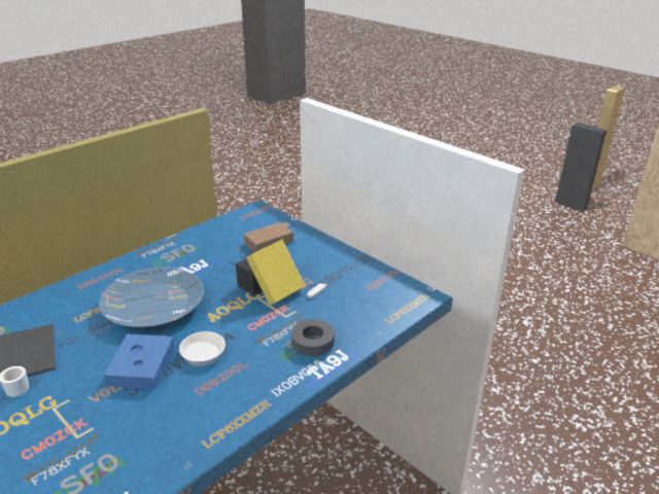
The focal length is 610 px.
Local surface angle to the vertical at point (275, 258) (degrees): 38
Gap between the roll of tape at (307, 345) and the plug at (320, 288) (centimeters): 7.7
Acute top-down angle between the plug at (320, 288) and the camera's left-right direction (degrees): 53
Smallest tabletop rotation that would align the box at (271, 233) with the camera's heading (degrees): 54
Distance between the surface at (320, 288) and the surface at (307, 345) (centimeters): 15.9
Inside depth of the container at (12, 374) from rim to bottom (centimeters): 2.3
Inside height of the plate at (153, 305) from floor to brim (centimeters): 1.6
